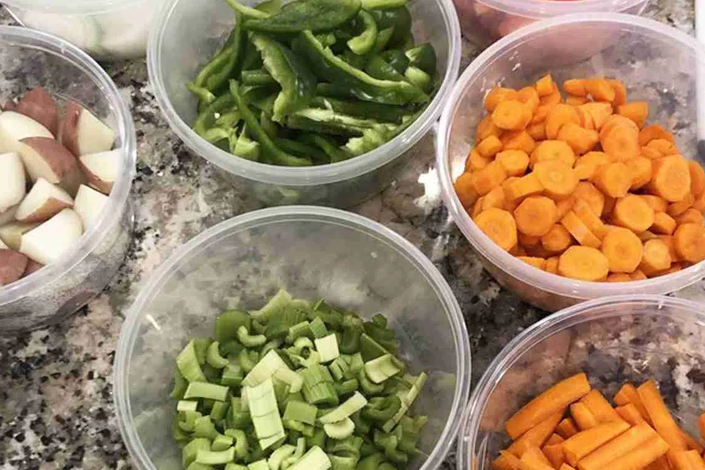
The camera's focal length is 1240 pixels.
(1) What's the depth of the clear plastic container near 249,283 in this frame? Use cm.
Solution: 67.7
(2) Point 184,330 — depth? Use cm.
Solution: 66.4
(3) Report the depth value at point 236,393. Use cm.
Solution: 64.0
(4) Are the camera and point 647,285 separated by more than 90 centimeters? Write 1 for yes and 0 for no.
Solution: 0
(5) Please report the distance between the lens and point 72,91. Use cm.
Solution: 70.2
